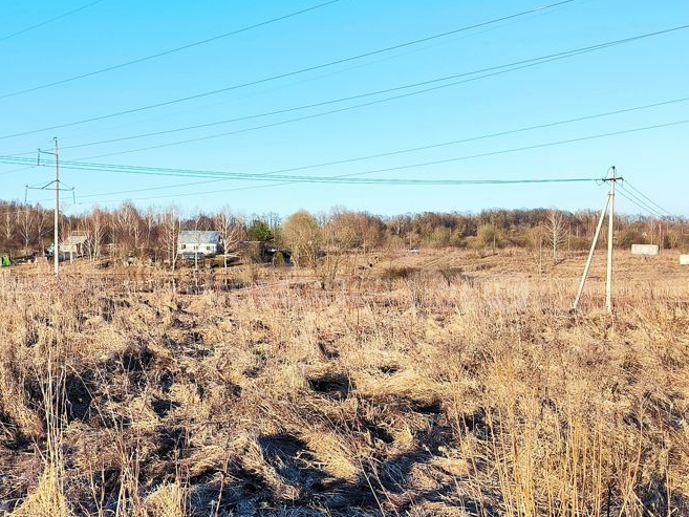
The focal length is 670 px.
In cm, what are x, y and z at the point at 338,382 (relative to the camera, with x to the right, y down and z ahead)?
(-7, 154, 832)

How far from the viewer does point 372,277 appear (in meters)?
30.1

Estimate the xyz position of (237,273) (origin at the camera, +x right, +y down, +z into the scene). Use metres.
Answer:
(-5.28, 0.74, 33.46)

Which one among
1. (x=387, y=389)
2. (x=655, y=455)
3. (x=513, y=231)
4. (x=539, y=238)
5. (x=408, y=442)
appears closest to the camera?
(x=655, y=455)

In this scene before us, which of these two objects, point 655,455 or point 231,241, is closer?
point 655,455

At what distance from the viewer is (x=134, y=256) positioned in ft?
137

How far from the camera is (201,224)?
66.2 meters

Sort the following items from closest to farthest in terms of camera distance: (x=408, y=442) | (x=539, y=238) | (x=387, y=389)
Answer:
(x=408, y=442)
(x=387, y=389)
(x=539, y=238)

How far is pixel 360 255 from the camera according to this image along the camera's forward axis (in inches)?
1759

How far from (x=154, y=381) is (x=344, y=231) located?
35058mm

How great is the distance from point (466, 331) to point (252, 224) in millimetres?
52709

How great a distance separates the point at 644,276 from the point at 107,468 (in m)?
35.8

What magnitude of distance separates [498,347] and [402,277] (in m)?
23.3

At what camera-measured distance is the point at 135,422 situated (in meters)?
6.25

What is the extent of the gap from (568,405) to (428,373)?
375cm

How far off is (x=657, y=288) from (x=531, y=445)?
81.0ft

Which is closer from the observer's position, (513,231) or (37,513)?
(37,513)

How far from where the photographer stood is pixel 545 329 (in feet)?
36.9

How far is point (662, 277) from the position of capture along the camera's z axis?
35.0 metres

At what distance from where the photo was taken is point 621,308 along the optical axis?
627 inches

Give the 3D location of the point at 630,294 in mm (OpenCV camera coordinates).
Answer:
(8765, 1097, 20202)

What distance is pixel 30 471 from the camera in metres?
5.04

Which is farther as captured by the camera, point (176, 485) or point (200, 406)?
point (200, 406)
